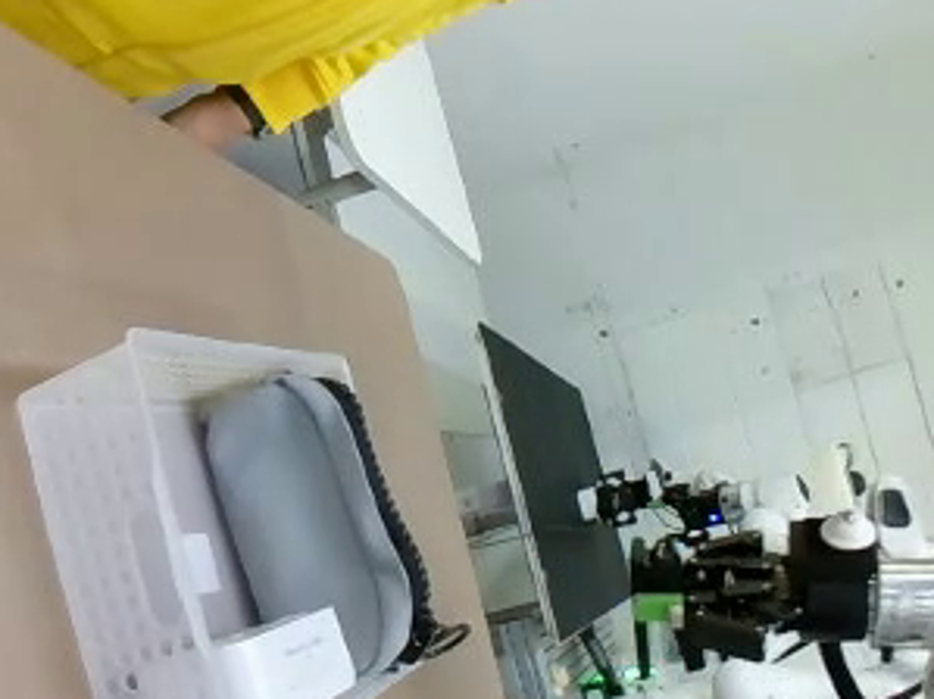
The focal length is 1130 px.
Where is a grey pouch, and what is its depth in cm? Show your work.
Position in the image: (285, 444)
Edges: (263, 384), (371, 673)
Size in pixels = sqrt((371 - 263)^2 + (673 - 384)^2) = 309 px
True size ≈ 18.4 cm
Distance from the camera = focal length * true size / size in pixels = 1130 * 18.4 / 309 = 67.3 cm
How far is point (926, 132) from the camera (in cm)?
331.1
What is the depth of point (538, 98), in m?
3.266
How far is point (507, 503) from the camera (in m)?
2.201
